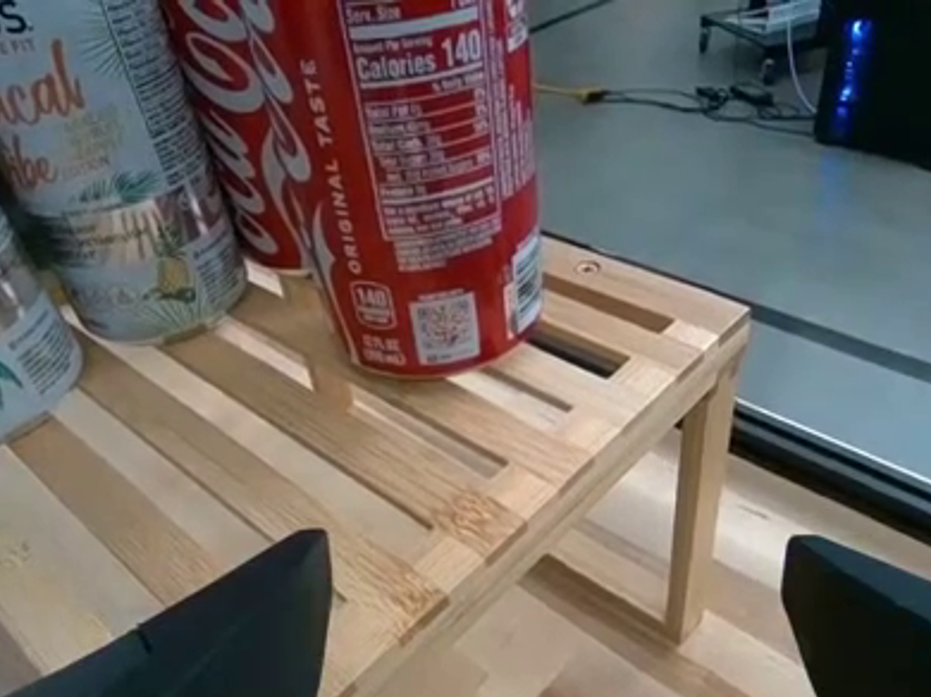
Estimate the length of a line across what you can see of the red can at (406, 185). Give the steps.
Physical size ≈ 5.8 cm
Opposite edges: (298, 191), (532, 180)
Apparent size = sqrt((532 - 298)^2 + (191 - 180)^2) = 234 px
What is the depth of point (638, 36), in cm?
371.4
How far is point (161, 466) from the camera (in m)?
0.208
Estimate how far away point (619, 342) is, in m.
0.233
